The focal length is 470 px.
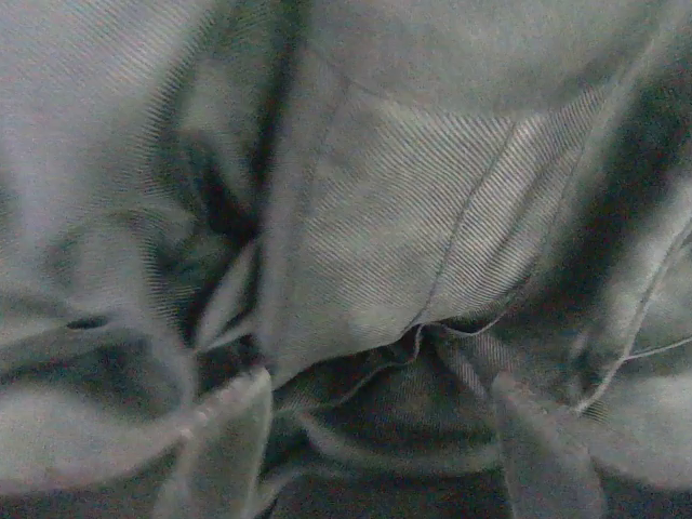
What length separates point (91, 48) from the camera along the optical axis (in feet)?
0.33

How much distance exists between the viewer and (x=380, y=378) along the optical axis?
152mm

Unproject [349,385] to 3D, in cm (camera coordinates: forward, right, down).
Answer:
(14.9, 0.2, 4.0)

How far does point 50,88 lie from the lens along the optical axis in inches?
4.10

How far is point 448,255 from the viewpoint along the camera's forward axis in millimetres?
120

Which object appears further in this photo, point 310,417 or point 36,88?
point 310,417

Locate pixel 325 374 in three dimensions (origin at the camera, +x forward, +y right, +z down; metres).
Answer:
(0.146, -0.006, 0.036)

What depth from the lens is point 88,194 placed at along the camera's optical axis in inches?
4.55

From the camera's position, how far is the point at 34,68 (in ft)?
0.34

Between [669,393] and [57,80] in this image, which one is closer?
[57,80]

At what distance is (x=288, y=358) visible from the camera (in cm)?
13.0

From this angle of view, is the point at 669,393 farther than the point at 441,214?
Yes

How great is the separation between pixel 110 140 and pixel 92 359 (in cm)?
6.9

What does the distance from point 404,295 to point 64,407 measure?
0.351 feet

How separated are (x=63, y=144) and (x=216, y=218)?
3.7cm

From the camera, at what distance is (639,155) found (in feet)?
0.41

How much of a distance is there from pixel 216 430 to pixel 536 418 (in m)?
0.07
